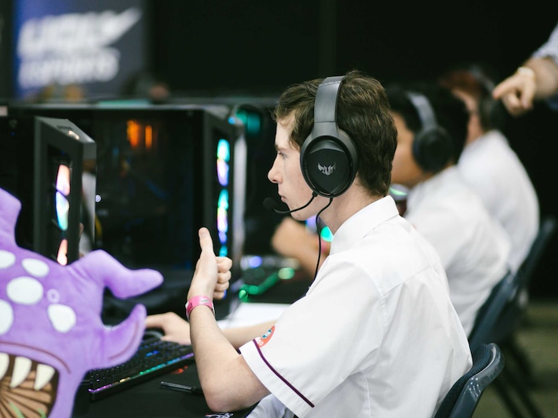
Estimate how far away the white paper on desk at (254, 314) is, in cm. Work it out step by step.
Edges: (218, 321), (283, 312)
Real span ≈ 14.4 cm
Span in the image = √((283 − 218)² + (321 − 312)²) = 66 px
Focal length ≈ 1380 px
Distance = focal length × real span / span in the image = 1380 × 14.4 / 66 = 301.1 cm
